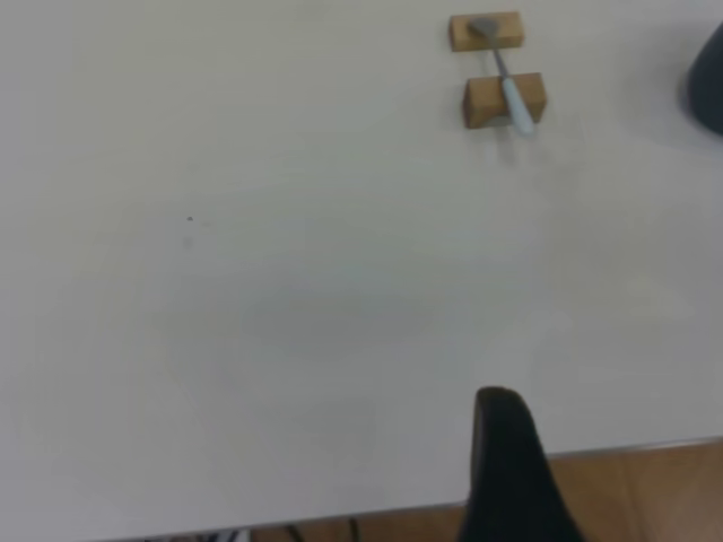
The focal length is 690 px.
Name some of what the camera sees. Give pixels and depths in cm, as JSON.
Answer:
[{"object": "spoon", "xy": [515, 97], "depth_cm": 51.2}]

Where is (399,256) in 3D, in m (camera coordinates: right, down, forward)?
(0.022, -0.016, 0.492)

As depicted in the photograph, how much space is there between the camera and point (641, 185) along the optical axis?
1.698ft

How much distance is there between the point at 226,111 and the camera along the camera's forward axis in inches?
21.67

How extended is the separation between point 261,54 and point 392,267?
22.5cm

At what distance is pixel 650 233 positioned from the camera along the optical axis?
50.0 centimetres

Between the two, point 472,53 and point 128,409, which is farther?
point 472,53

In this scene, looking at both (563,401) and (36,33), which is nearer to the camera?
(563,401)

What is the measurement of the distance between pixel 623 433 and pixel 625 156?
0.21 metres

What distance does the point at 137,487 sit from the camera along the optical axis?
1.387 feet

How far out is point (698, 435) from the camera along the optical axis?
0.44 m

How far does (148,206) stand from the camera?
512 millimetres

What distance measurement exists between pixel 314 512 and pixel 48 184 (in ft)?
1.03

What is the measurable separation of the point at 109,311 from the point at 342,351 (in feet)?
0.53

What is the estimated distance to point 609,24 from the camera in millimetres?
589

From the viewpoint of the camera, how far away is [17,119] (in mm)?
548

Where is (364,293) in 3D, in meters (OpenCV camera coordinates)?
(-0.003, 0.009, 0.480)
